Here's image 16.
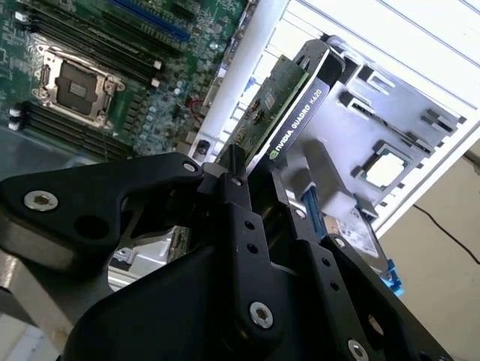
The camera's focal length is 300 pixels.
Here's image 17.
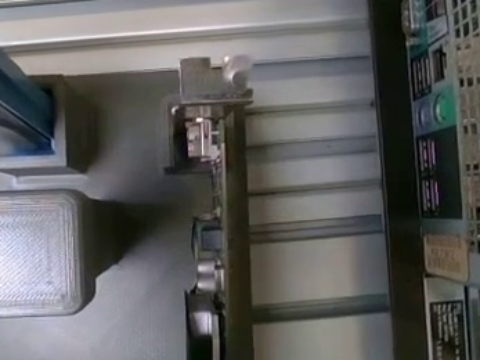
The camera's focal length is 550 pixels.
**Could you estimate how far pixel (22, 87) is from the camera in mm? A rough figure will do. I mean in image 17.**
183 millimetres

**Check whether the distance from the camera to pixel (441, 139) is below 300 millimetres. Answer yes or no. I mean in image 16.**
no

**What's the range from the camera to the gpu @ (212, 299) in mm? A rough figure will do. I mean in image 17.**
190 millimetres

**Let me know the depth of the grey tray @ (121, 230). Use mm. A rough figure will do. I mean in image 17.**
255 millimetres

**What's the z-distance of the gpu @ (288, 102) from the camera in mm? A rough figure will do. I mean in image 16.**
127 millimetres

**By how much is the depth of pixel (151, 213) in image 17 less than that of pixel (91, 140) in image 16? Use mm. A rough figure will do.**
139 millimetres

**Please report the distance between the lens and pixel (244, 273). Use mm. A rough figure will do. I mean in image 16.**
71 millimetres

